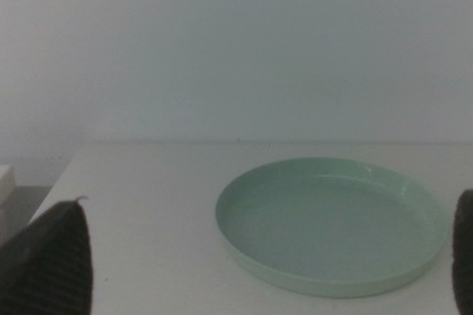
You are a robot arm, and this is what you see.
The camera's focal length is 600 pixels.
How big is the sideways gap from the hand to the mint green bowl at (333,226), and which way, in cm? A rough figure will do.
Right by 6cm
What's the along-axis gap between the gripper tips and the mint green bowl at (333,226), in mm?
324mm
